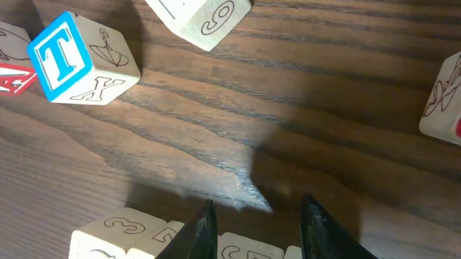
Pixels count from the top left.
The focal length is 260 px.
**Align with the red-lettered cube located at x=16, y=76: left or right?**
left

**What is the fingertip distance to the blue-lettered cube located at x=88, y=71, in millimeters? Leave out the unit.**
90

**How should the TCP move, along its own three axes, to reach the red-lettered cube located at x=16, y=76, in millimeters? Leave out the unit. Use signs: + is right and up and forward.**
[-134, 35, 73]

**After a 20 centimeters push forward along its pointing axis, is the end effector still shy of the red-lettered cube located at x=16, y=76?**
No

